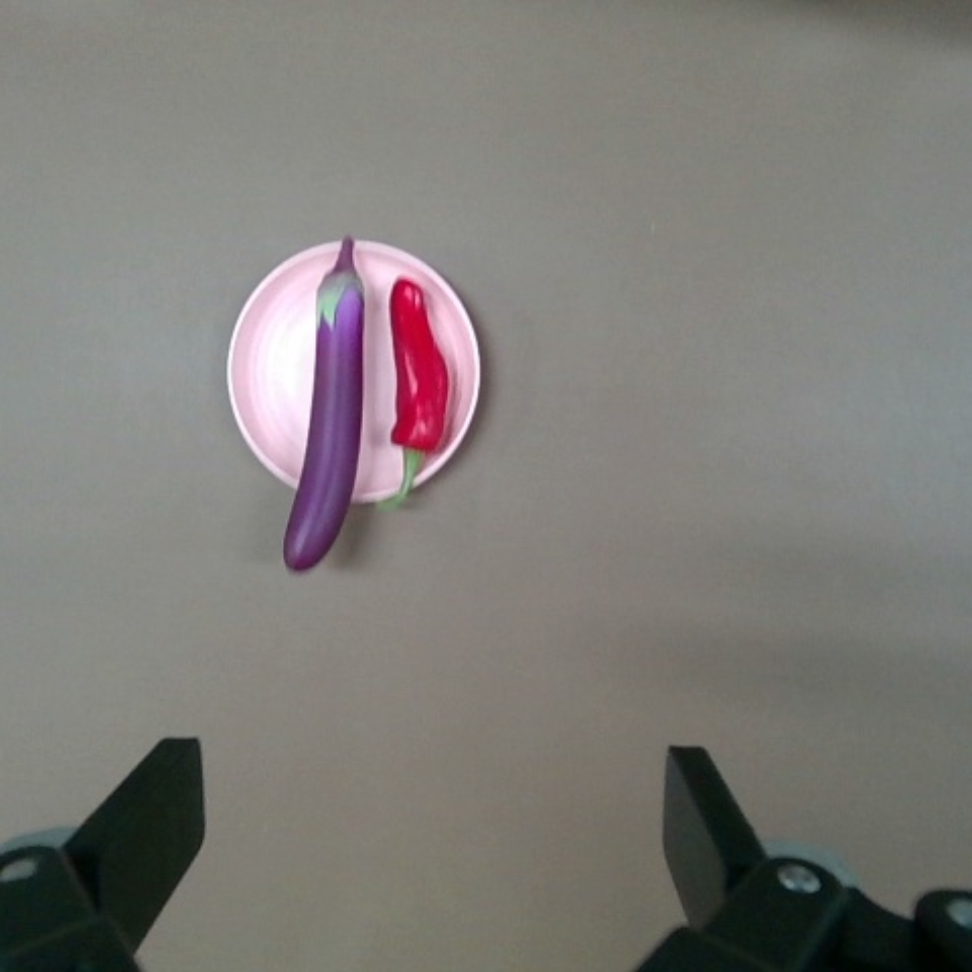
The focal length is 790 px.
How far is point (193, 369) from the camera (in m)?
0.64
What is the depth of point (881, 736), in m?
0.63
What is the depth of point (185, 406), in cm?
64.2
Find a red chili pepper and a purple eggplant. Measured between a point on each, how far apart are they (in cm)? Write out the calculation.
Red chili pepper: at (422, 365), depth ≈ 58.8 cm
Purple eggplant: at (327, 480), depth ≈ 57.7 cm
Offset across the image ≈ 11.1 cm
Depth offset = 58.8 − 57.7 = 1.1 cm
Total distance = √(offset across the image² + depth offset²) = √(11.1² + 1.1²) = 11.2 cm
